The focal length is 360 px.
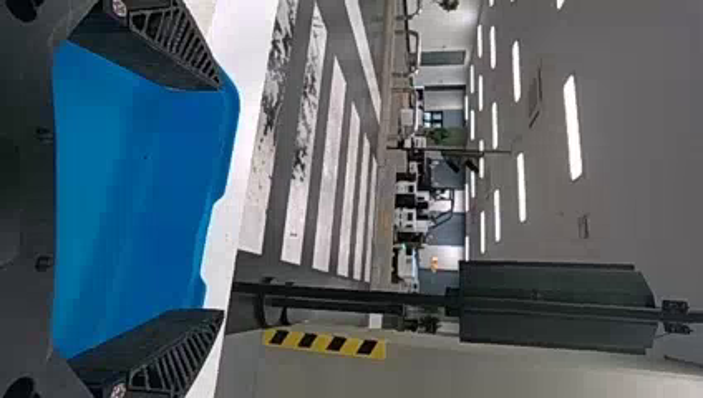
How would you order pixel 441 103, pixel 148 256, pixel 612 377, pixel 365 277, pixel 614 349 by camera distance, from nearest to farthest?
1. pixel 148 256
2. pixel 614 349
3. pixel 612 377
4. pixel 365 277
5. pixel 441 103

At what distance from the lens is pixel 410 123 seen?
676.0 cm

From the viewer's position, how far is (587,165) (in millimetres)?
3676

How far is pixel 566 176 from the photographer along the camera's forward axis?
407.1 centimetres

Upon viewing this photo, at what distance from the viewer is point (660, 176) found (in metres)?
2.697

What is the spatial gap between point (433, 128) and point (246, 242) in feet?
17.799

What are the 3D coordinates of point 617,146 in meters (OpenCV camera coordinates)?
(2.357, -0.459, 3.220)

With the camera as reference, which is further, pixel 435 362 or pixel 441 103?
pixel 441 103

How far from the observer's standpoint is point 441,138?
6.735 m

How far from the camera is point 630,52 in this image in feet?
10.232

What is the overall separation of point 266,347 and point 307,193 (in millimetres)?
1259

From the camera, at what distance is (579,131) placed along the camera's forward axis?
385.6cm

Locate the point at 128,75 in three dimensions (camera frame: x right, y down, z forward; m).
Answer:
(-0.211, -0.113, 0.330)

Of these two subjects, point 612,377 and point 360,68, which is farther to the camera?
point 360,68

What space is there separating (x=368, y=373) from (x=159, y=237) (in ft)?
6.528

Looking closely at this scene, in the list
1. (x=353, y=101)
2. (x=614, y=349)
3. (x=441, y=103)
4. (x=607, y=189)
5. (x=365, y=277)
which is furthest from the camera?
(x=441, y=103)

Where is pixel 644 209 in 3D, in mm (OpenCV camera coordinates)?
(2294, 98, 2844)

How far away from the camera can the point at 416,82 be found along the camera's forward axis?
7049mm

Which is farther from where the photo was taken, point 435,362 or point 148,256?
point 435,362

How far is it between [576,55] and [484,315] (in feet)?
12.683

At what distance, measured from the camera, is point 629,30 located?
3.146 metres

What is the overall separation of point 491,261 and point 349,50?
11.648 ft

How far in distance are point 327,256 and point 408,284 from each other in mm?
3324
